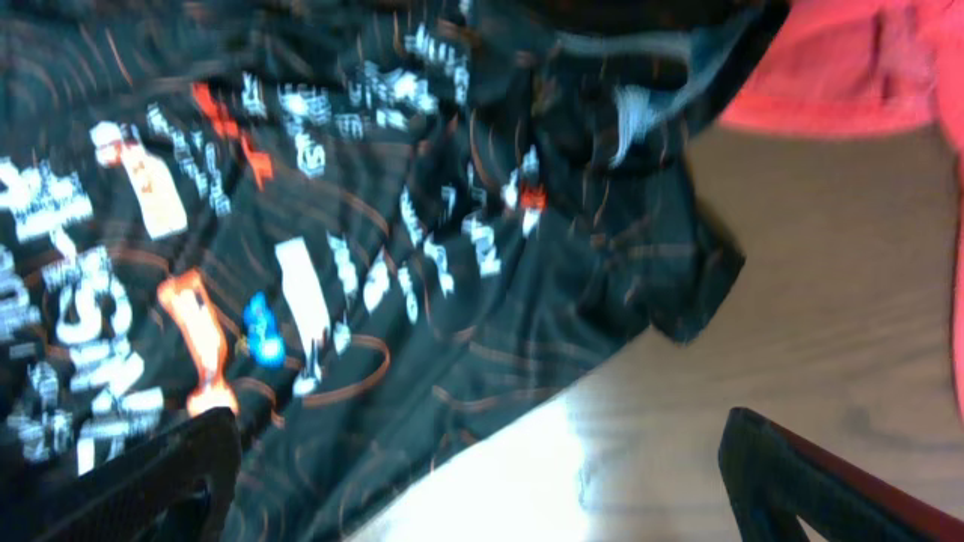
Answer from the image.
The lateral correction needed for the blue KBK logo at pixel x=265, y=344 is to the left.
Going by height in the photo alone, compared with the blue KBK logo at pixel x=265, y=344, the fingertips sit lower.
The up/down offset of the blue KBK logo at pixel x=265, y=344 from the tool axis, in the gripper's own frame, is 94 mm down.
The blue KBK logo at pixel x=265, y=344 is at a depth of 296 mm.
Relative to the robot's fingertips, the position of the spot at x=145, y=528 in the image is lower.
